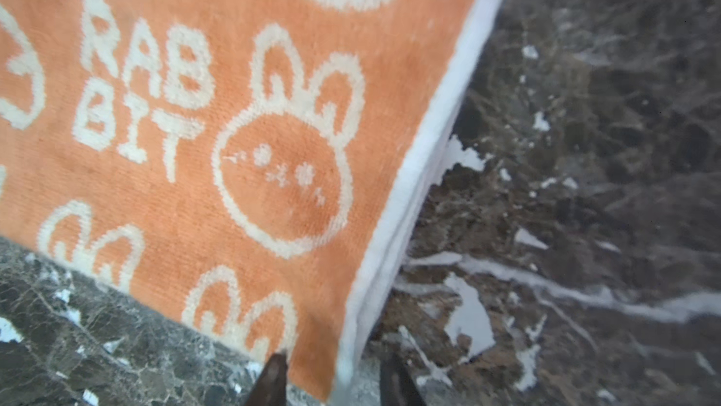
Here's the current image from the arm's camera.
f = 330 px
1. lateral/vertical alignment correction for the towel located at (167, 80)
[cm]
Left 5.2 cm, up 6.8 cm.
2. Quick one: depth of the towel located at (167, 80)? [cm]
10.5 cm.
